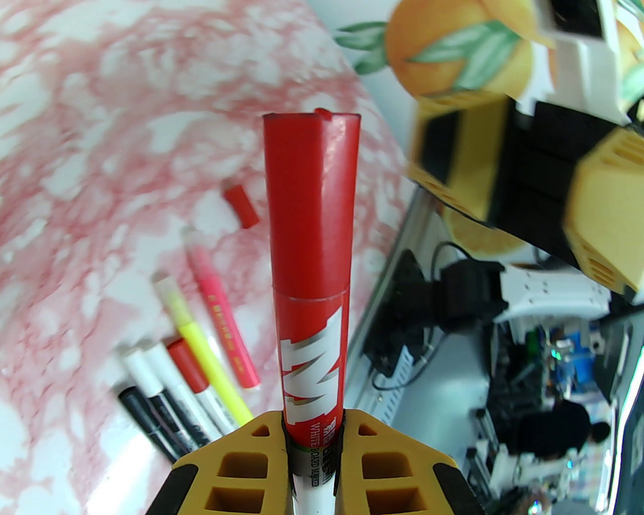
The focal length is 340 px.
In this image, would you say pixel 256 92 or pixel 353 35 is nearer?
pixel 256 92

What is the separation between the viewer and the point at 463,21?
0.415m

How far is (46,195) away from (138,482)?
8.03 inches

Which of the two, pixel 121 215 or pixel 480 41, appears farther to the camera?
pixel 480 41

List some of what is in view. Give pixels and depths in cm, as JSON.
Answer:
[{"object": "pink pen", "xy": [221, 312], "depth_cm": 24.5}, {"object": "cap", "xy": [312, 200], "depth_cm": 5.2}, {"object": "yellow pen", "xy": [200, 346], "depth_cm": 22.5}]

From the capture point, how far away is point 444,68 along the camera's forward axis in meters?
0.491

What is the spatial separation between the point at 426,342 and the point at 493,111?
1.489 ft

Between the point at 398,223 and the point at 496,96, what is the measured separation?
1.358 ft

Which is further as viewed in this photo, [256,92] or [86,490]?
[256,92]

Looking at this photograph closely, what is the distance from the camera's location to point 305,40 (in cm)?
43.1

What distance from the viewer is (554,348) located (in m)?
2.721

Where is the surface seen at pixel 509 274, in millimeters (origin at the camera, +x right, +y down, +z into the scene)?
(236, 19, 356)

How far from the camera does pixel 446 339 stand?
0.588m

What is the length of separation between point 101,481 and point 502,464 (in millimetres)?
1027

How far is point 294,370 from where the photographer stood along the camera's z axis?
65 mm

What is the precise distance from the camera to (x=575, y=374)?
2.481m

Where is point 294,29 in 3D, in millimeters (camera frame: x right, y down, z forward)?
(-27, -338, 414)

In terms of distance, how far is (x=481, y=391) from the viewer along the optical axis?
739 millimetres
